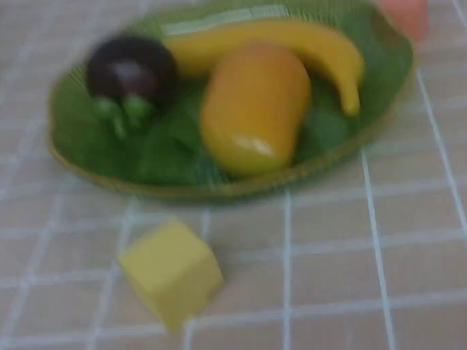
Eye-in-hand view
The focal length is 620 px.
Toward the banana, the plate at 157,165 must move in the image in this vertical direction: up.
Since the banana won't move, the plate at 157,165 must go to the right in the image to meet it.
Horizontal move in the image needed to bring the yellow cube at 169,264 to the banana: right.
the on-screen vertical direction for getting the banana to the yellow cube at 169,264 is down
